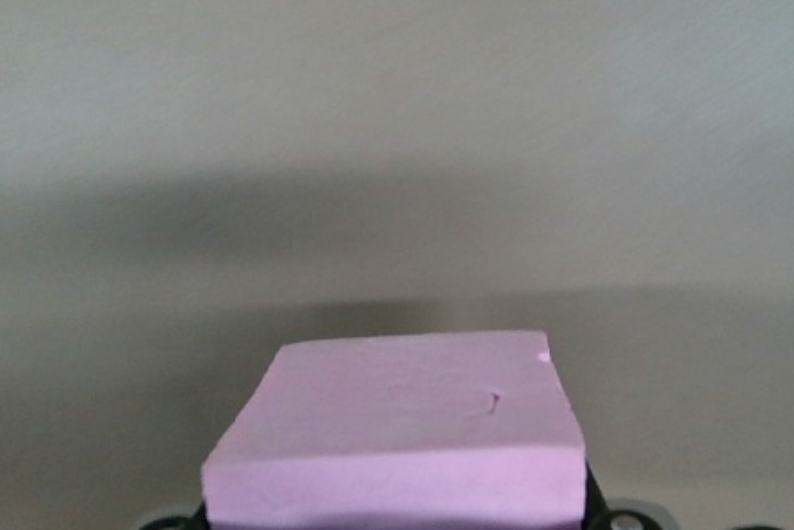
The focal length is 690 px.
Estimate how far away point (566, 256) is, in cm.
23.7
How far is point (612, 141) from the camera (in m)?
0.232
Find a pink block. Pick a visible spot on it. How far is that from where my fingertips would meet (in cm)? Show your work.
Where the fingertips would meet: pixel (415, 454), depth: about 16.4 cm
Pink block: pixel (395, 480), depth: about 12.2 cm
Ahead = object depth - fingertip depth = 12.2 - 16.4 = -4.2 cm
Right of the fingertips: about -0.1 cm
Down from the fingertips: about -1.1 cm
Total distance = sqrt(ahead^2 + right^2 + down^2) = sqrt((-4.2)^2 + (-0.1)^2 + (-1.1)^2) = 4.3 cm
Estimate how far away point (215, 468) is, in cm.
11.9
